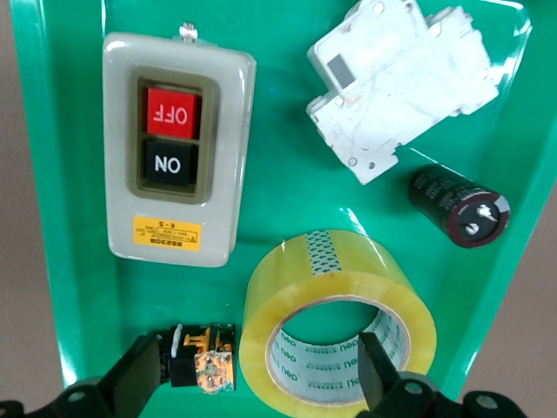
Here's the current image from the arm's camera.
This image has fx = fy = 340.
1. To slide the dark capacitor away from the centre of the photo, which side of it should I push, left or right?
left
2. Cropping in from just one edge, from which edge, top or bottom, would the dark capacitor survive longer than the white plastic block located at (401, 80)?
top
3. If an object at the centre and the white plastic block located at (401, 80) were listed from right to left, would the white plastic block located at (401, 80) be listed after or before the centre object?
before
